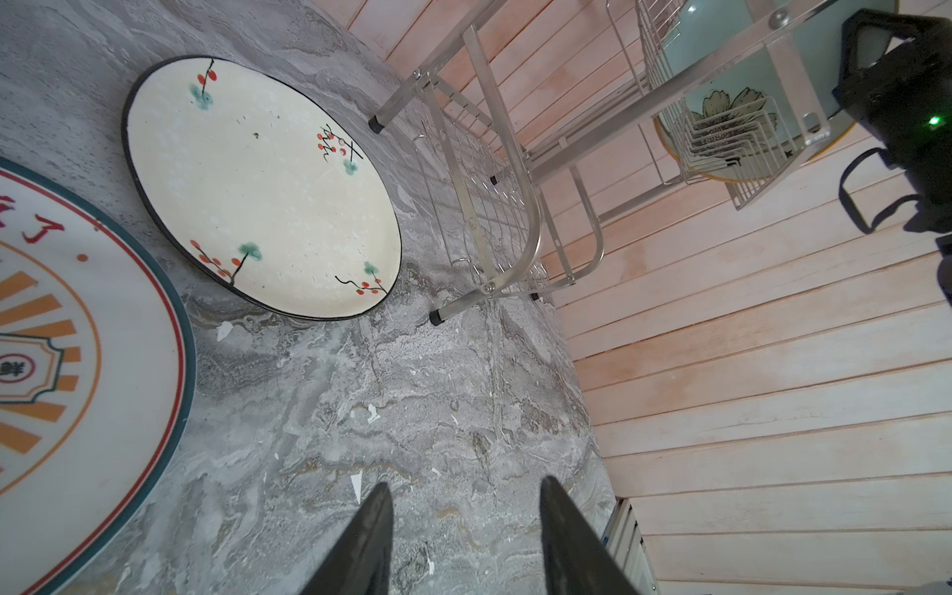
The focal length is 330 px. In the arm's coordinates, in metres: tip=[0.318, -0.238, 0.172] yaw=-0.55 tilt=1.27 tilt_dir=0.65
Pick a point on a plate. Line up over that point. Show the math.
Plate: at (263, 191)
Where the gripper would land: (231, 533)
Gap right in the image ≈ -0.060 m (measured parallel to the ground, though from here the point appears right of the landing spot)
Gap up in the image ≈ 0.197 m
Image right, in the arm's axes = (cos(yaw), sin(yaw)) = (cos(-0.55), sin(-0.55)) = (0.853, -0.523)
Image up, in the arm's axes = (-sin(yaw), cos(yaw)) = (0.523, 0.853)
Move = gap right * image right + gap up * image up = -0.060 * (0.853, -0.523) + 0.197 * (0.523, 0.853) = (0.052, 0.199) m
Goal = tip + move = (0.318, -0.238) + (0.052, 0.199) = (0.370, -0.039) m
Length of the move = sqrt(0.052^2 + 0.199^2) = 0.206 m
Already lined up (within 0.02 m)? 0.206 >= 0.02, so no
